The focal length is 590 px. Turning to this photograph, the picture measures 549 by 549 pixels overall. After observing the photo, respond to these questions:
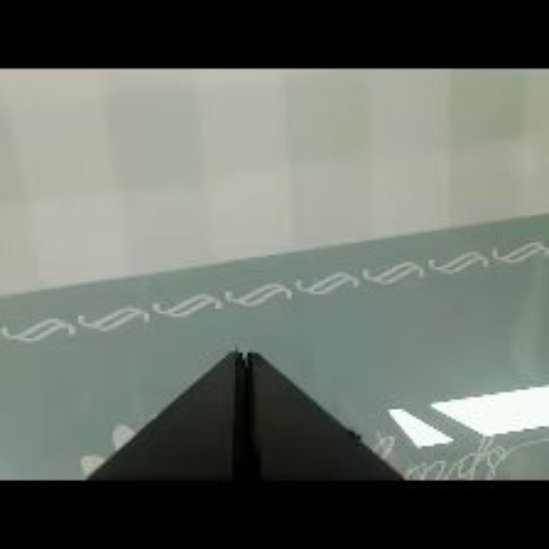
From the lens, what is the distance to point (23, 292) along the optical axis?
26.9 cm

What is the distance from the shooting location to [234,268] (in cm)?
28.3

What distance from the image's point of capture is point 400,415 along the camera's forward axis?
12.74 inches

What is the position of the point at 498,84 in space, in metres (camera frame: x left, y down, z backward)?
(-0.116, -0.095, -0.280)

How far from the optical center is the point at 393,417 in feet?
1.06

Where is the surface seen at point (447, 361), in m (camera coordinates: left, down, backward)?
(-0.104, 0.042, -0.319)

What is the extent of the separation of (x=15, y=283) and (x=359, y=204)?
0.16 m

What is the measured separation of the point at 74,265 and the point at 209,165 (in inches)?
3.02

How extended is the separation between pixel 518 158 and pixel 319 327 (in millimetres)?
130

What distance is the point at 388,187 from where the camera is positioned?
0.28m

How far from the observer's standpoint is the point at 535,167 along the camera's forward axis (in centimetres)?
29.6

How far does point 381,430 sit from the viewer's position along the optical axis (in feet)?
1.06

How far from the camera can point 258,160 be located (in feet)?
0.89

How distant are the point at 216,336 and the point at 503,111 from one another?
17.7cm

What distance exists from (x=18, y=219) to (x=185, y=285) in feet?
0.26

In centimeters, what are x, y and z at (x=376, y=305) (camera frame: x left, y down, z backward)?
(-6.2, 1.1, -30.2)

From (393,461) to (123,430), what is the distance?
0.494ft

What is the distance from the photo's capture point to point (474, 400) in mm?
329
